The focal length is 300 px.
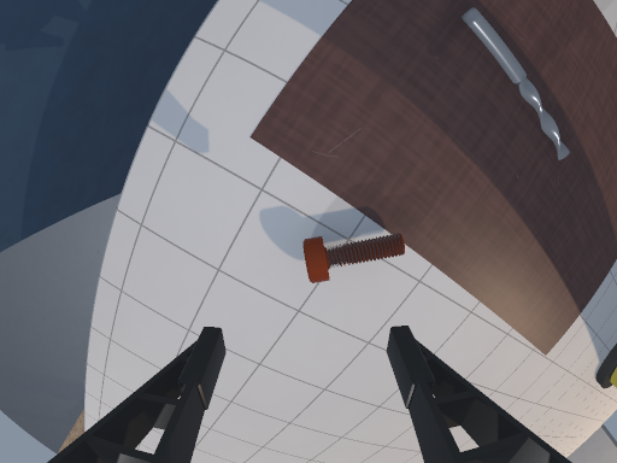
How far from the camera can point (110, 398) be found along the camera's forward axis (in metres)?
0.21

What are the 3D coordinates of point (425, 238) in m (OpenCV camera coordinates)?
(0.067, 0.004, 0.159)

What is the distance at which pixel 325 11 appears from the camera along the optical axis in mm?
119

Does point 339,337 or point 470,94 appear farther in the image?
point 339,337

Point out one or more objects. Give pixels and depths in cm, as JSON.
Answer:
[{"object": "bolt", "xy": [347, 253], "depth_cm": 14.5}]

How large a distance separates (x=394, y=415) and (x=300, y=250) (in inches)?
6.87

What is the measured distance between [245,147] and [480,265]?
157 mm

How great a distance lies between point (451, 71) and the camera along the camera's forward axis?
0.424ft

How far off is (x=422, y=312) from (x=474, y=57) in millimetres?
158

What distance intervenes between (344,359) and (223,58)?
0.640 ft

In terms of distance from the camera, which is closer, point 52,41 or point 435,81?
point 435,81

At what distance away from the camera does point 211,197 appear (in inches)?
5.88

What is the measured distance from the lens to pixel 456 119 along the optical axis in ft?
0.45

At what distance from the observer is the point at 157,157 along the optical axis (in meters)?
0.14

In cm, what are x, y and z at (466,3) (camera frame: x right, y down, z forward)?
(8.9, -12.8, 11.5)

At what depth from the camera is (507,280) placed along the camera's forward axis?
172 mm

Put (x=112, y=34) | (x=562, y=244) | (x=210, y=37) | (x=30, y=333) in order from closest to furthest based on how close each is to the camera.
(x=210, y=37) < (x=562, y=244) < (x=112, y=34) < (x=30, y=333)

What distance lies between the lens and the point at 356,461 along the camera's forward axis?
0.787ft
